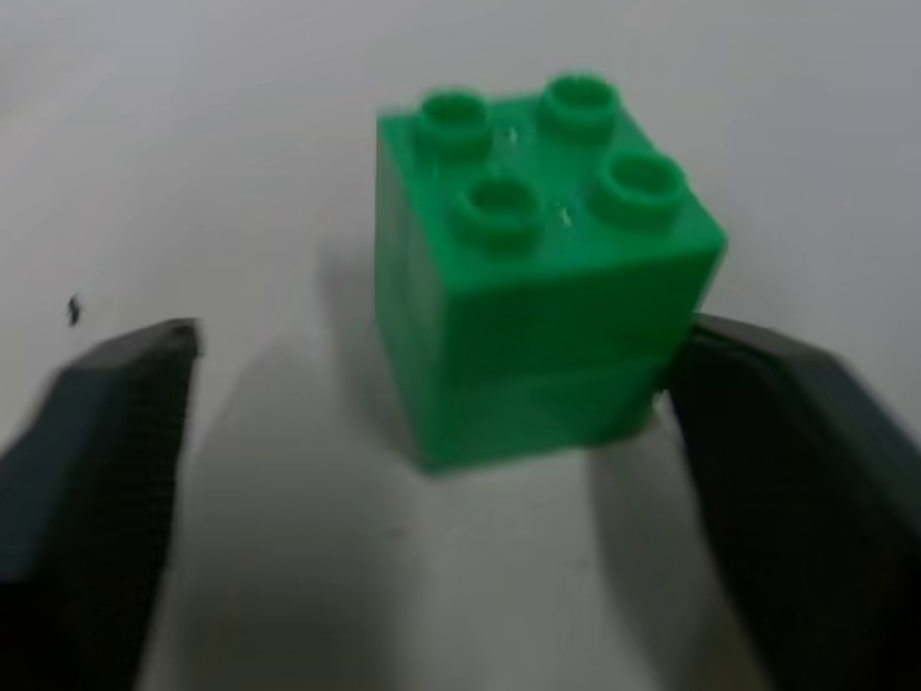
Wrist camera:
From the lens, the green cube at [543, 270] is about 0.08m away.
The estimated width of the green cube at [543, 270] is 0.05m.
